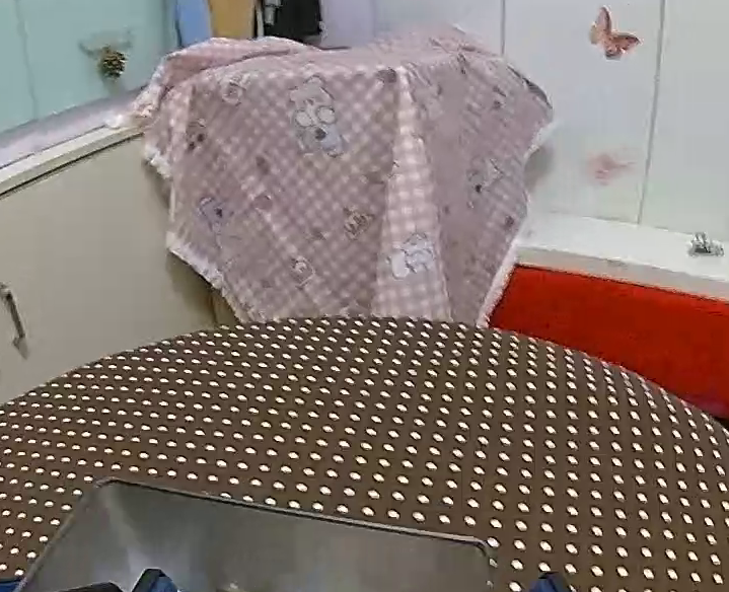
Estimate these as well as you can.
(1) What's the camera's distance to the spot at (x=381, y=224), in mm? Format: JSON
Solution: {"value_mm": 992}
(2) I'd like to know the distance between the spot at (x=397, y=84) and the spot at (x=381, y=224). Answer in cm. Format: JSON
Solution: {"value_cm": 22.4}
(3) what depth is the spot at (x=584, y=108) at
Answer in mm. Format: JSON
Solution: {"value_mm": 1473}
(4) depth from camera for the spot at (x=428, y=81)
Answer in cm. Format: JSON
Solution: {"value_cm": 98.2}
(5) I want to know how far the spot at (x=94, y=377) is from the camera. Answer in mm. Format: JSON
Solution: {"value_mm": 397}
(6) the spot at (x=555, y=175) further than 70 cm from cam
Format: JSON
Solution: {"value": true}
